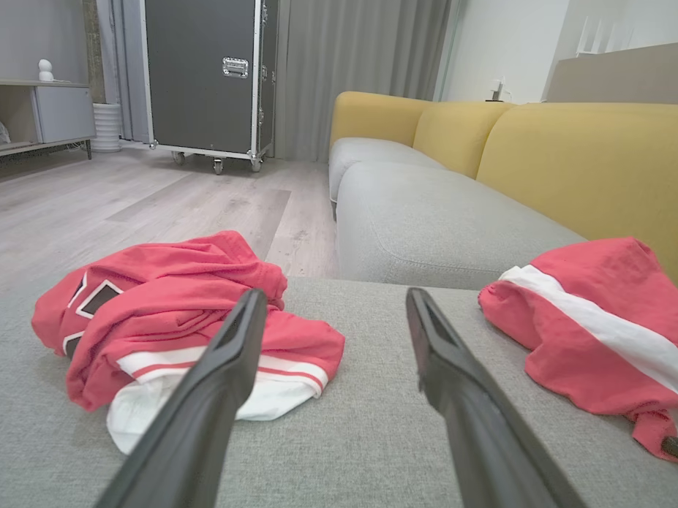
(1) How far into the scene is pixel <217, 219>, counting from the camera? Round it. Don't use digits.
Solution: One hundred sixty-six centimetres.
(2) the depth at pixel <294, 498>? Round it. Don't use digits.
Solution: Seventeen centimetres.
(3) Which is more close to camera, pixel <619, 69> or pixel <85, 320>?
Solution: Pixel <85, 320>.
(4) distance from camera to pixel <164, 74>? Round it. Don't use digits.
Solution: Two hundred twenty-six centimetres.
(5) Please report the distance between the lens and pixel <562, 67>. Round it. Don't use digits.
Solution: One hundred sixty-two centimetres.
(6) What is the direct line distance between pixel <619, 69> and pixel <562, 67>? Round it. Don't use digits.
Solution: Thirty-seven centimetres.
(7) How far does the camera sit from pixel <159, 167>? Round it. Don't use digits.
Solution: Two hundred fifty-two centimetres.
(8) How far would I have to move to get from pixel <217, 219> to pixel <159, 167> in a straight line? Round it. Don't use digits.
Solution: One hundred twenty centimetres.
